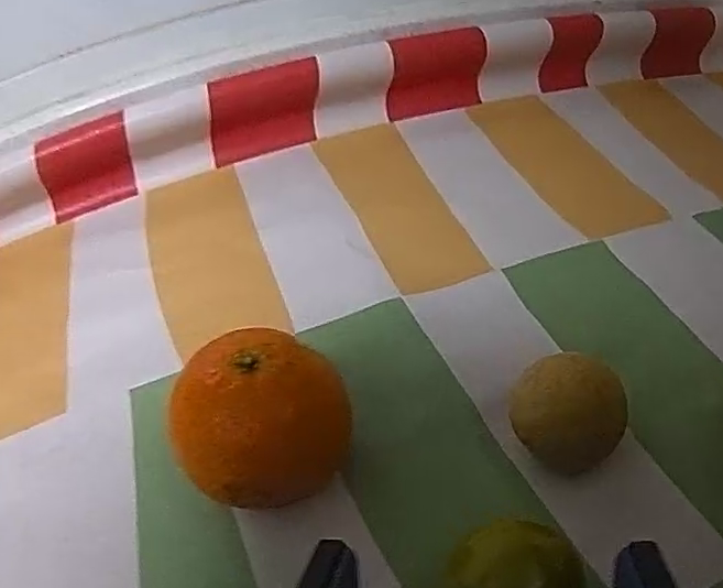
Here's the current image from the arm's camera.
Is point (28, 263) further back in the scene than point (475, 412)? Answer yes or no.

Yes.

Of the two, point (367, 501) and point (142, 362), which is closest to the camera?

Point (367, 501).

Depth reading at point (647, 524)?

136 mm.

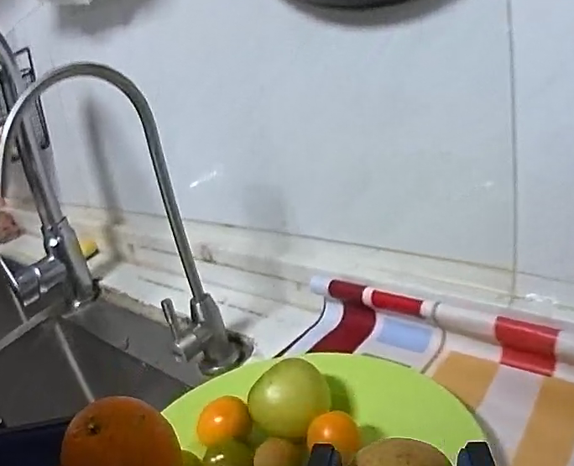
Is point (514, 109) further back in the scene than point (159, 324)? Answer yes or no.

No.

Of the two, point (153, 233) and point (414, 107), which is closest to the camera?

Point (414, 107).

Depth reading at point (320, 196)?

408 mm.

